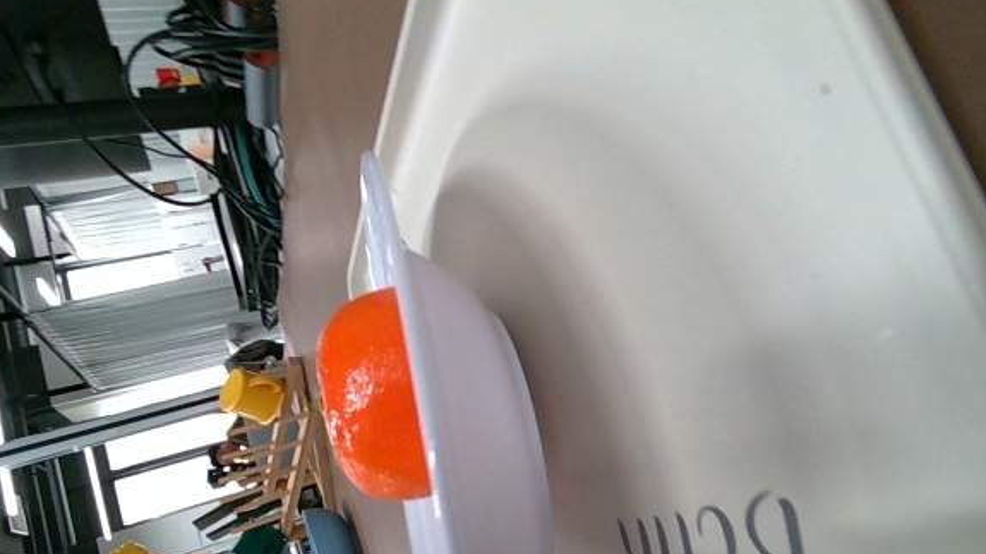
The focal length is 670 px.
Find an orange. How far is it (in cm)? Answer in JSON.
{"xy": [367, 400], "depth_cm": 20.0}
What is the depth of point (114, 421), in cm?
121.2
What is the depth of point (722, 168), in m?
0.13
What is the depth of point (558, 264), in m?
0.20
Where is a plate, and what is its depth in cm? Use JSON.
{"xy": [482, 525], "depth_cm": 15.8}
